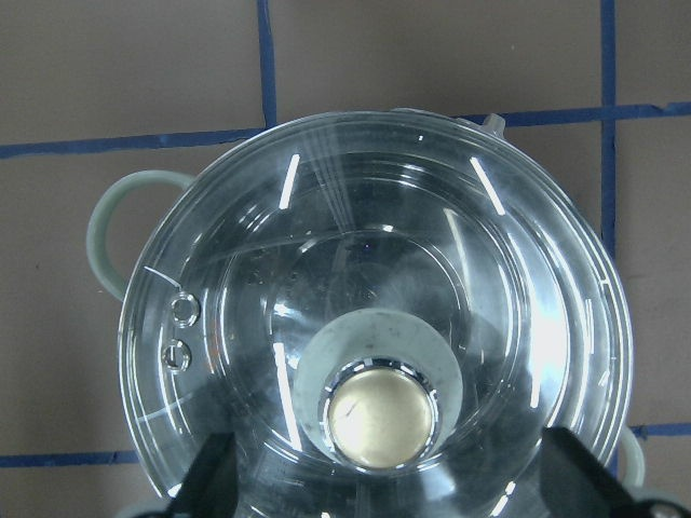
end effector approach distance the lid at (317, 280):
0.11 m.
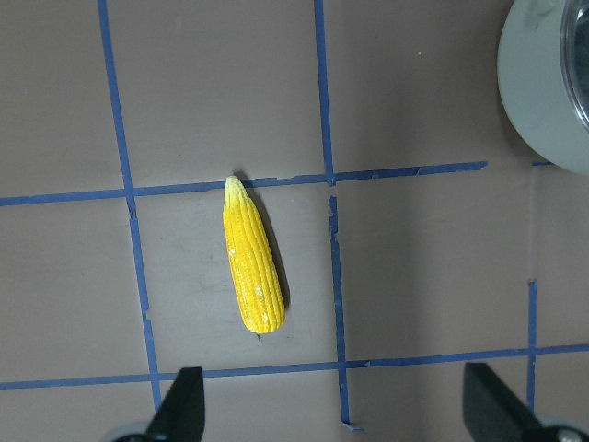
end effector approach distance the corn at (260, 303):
0.34 m.
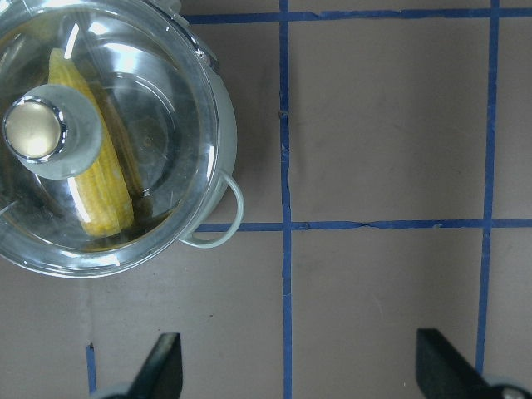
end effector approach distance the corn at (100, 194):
0.20 m.
